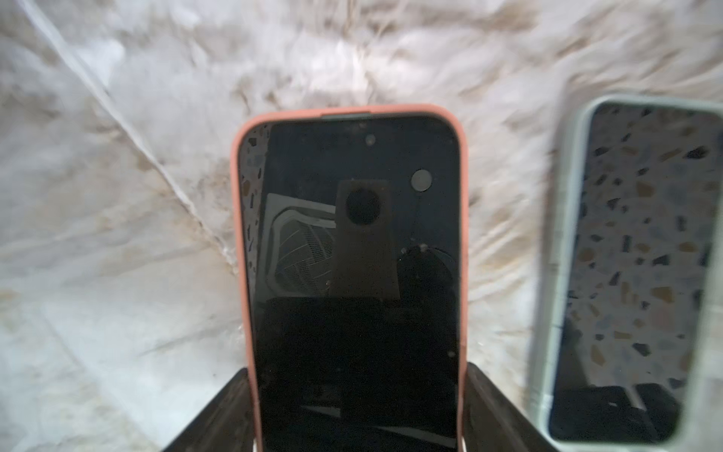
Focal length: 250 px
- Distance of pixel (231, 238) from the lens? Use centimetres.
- About 11.2 cm
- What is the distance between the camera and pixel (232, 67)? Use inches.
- About 4.2 in
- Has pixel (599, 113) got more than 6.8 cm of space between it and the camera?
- Yes
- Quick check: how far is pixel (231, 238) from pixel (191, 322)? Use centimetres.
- About 4.0 cm
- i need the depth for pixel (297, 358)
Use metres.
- About 0.082 m
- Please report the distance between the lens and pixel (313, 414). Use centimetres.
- About 8.2 cm
